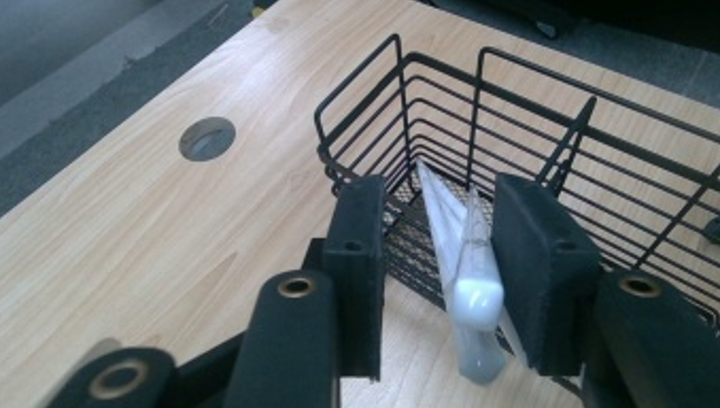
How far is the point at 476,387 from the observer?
0.27m

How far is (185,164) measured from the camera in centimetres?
39.6

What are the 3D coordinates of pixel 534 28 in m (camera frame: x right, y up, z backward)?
(0.522, 0.525, -1.326)

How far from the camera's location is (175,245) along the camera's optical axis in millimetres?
355

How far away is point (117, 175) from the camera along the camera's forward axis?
0.40 metres

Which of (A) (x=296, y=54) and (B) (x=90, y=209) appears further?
(A) (x=296, y=54)

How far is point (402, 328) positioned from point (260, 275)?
0.11m

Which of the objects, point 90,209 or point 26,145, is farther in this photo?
point 26,145

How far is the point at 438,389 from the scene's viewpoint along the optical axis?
0.902ft

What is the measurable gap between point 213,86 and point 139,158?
0.316ft

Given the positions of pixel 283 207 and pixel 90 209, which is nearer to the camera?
pixel 283 207

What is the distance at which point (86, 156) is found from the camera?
0.42 m

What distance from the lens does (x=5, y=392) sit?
314 mm

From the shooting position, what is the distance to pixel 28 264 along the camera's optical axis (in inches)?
14.33

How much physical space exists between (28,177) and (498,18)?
1.38 m

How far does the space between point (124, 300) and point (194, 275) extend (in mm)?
50

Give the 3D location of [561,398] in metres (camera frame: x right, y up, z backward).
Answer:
(0.117, -0.113, -0.262)
